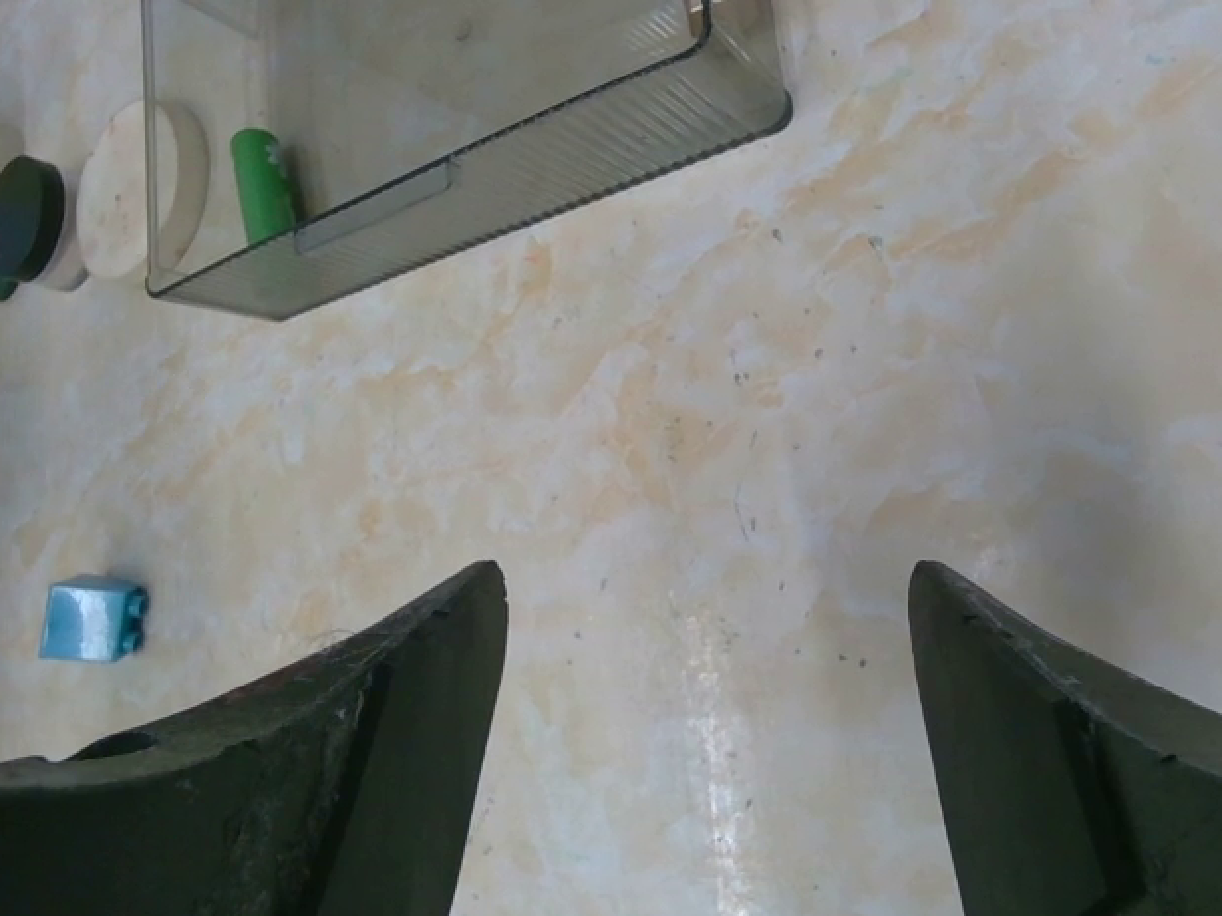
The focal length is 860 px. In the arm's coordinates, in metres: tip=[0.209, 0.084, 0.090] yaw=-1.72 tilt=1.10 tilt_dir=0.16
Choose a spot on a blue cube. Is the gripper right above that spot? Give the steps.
Blue cube: at (94, 607)
Spot straight below the gripper: (874, 582)
Error right in the picture: about -0.342 m
Error up in the picture: about -0.012 m
Picture right, in the arm's axes = (cos(yaw), sin(yaw)) = (cos(-1.72), sin(-1.72)) = (-0.149, -0.989)
Picture up, in the arm's axes = (-sin(yaw), cos(yaw)) = (0.989, -0.149)
Move = error right * picture right + error up * picture up = -0.342 * (-0.149, -0.989) + (-0.012) * (0.989, -0.149) = (0.039, 0.340) m
Target = tip + move = (0.209, 0.084) + (0.039, 0.340) = (0.248, 0.424) m
Length of the move = sqrt(0.039^2 + 0.340^2) = 0.342 m
Lined up (within 0.02 m)? 0.342 >= 0.02, so no
